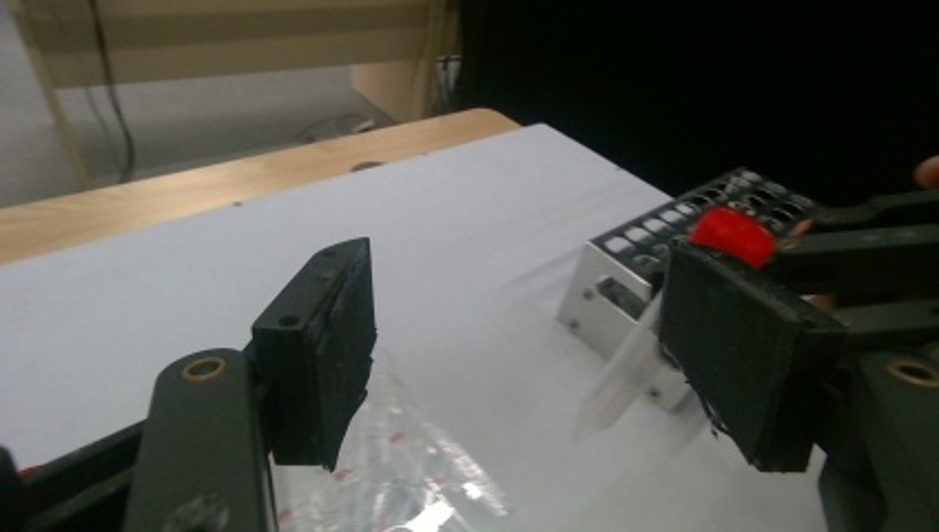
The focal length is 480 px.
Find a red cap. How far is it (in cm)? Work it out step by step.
Position in the image: (729, 231)
Opposite edges: (700, 221), (772, 249)
Size in the image = √((772 − 700)² + (249 − 221)²) = 77 px
Actual size ≈ 2.3 cm
Distance = focal length × actual size / size in the image = 480 × 2.3 / 77 = 14.3 cm
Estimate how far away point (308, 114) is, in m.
2.096
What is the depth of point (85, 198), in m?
0.410
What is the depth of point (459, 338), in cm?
33.3
